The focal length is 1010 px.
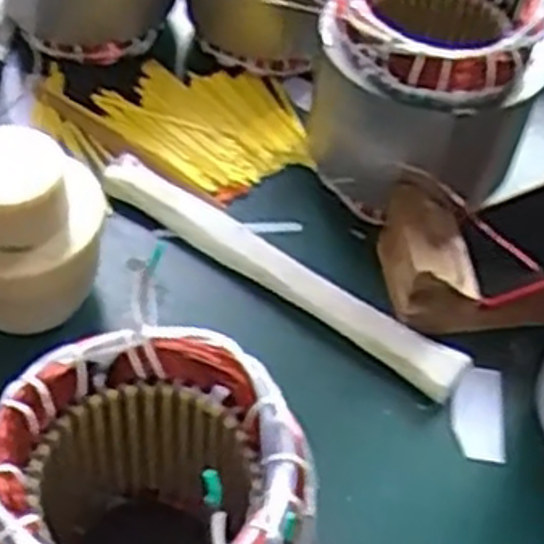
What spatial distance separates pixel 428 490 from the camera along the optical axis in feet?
2.09

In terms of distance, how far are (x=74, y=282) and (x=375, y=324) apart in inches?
8.06

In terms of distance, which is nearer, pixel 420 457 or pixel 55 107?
pixel 420 457

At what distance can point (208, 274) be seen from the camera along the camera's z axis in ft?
2.38

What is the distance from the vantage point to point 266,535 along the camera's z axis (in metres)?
0.42

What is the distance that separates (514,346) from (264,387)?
0.947ft

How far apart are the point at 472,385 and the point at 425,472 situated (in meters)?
0.07

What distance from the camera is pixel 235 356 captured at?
1.532 ft

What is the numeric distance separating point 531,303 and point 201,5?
351 millimetres

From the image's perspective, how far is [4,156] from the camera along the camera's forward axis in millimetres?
604

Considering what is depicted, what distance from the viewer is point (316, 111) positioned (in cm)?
75.4

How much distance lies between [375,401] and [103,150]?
29.0 centimetres

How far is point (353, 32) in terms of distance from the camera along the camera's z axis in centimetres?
66.1

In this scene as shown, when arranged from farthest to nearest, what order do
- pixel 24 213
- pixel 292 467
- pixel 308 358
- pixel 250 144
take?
pixel 250 144, pixel 308 358, pixel 24 213, pixel 292 467

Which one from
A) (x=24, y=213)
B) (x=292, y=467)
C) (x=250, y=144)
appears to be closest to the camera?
(x=292, y=467)

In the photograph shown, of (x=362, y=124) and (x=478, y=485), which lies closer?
(x=478, y=485)

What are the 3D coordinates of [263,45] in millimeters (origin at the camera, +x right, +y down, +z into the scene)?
(-8, -182, 809)

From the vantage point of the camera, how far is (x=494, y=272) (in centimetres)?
73.3

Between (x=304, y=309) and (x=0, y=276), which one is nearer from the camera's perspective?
(x=0, y=276)

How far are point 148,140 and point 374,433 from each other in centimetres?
28.9

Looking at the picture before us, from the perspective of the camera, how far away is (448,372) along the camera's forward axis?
26.50 inches

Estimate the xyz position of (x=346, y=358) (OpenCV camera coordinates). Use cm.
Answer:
(4.9, 5.8, 68.4)

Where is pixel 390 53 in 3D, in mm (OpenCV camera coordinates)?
(75, -140, 651)
